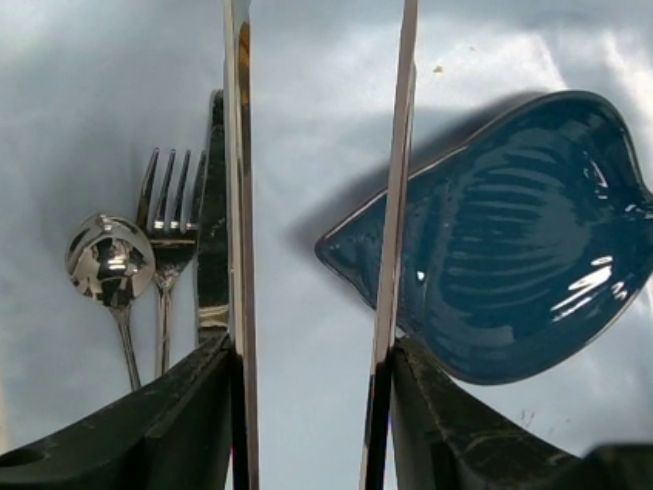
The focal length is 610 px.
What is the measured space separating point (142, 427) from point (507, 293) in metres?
0.267

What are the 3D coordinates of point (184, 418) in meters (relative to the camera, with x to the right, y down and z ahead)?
(-0.024, 0.030, 0.102)

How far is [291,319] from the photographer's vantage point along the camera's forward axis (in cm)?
30.5

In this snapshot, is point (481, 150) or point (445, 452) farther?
point (481, 150)

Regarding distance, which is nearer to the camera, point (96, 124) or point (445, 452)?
point (445, 452)

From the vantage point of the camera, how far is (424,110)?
0.940 ft

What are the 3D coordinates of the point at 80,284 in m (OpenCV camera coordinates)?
(-0.101, 0.016, 0.248)

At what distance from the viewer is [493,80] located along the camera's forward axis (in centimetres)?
29.4

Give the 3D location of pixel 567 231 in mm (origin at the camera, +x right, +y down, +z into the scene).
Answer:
(130, -7, 325)

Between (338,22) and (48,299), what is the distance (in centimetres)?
16.5

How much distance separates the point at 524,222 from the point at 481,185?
1.54 inches

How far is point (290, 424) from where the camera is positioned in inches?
13.00

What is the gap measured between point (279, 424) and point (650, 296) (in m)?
0.264

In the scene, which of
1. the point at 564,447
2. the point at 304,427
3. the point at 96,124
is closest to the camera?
the point at 96,124

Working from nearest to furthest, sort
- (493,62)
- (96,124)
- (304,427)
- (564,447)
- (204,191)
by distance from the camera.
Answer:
(96,124), (204,191), (493,62), (304,427), (564,447)

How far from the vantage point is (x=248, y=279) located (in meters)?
0.280

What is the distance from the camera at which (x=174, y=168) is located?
0.821 feet

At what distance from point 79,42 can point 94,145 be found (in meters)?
0.037

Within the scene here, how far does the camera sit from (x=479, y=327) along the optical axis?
32.2 centimetres

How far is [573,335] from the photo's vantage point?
0.352 m

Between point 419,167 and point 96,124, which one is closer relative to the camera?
point 96,124

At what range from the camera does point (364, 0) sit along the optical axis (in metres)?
0.253

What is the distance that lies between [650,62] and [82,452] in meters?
0.345
